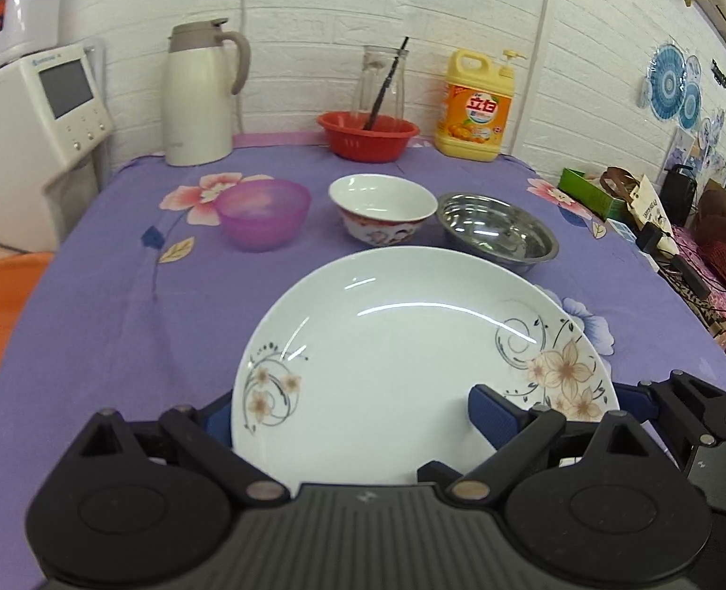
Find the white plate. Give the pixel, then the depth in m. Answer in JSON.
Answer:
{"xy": [406, 356], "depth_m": 0.159}

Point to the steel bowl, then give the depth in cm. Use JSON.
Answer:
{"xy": [498, 232], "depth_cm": 38.4}

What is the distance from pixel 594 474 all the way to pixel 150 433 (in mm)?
111

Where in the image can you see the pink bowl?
(264, 214)

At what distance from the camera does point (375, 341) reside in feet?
0.52

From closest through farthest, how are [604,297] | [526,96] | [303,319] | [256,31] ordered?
[303,319]
[604,297]
[256,31]
[526,96]

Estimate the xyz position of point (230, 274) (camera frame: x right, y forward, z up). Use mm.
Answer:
(-122, 309, 19)

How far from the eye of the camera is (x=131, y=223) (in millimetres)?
363

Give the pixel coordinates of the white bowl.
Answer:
(382, 209)

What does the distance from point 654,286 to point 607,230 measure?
0.452 ft

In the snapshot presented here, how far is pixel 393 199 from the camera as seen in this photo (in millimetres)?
393

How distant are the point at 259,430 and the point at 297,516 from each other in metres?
0.08

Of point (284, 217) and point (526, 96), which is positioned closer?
point (284, 217)

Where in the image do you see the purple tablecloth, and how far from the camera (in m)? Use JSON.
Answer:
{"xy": [100, 320], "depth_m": 0.243}

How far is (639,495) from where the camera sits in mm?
44

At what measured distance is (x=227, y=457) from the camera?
6.9 cm

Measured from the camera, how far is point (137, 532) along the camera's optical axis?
0.04 m

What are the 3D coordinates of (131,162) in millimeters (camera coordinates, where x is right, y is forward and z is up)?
(-437, 523, 252)

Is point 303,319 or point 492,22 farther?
point 492,22

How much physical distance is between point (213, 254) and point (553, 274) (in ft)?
1.24

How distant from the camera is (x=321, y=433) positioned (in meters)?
0.14

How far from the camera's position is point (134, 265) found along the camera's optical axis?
11.95 inches
